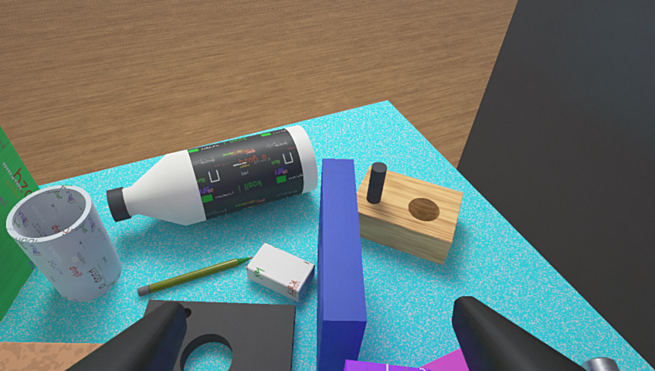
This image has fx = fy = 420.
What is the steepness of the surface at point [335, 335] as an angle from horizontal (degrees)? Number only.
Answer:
90
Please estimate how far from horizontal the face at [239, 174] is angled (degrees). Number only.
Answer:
46
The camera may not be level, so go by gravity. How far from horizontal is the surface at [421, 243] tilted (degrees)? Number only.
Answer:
90
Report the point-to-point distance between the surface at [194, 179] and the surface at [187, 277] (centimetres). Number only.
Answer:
8.5
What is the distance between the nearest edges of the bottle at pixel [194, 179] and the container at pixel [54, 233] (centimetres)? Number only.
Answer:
1.3
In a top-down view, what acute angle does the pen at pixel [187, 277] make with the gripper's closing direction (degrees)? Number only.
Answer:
22
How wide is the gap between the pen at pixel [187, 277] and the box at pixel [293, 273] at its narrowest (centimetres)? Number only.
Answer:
0.6
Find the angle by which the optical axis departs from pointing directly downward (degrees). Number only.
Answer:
45
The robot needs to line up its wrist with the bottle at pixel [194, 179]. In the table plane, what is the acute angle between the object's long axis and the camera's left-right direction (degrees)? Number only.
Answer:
24
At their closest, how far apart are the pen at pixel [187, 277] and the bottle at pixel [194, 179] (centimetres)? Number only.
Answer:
4.5
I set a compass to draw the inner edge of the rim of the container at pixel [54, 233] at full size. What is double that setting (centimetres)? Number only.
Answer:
4.8
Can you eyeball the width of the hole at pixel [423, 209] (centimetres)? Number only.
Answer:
3.0
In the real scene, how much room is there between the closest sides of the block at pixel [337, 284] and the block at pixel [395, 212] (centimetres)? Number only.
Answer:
2.1
